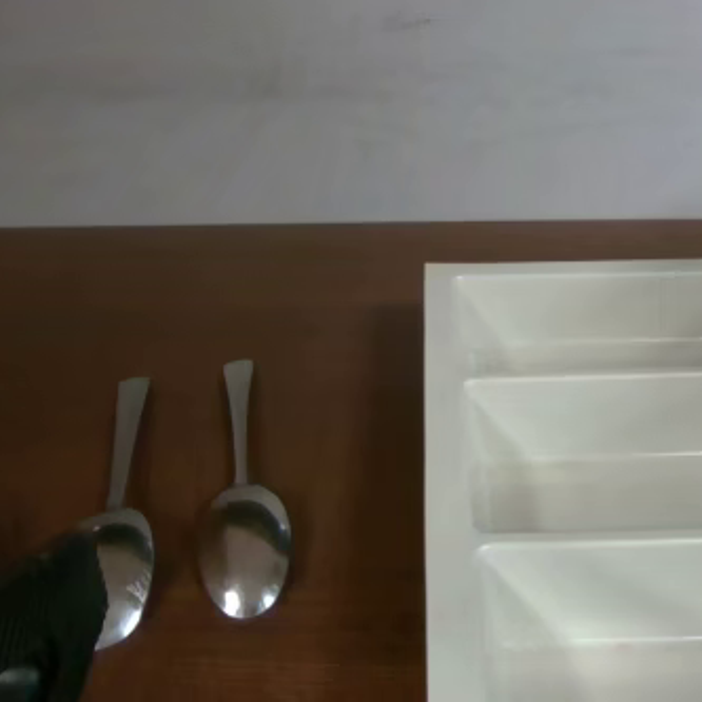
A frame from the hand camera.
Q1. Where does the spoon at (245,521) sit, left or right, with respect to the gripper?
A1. Left

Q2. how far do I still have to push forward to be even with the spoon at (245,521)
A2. 0.163 metres

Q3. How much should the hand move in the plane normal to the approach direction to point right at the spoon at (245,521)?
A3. Left by 0.083 metres, down by 0.140 metres

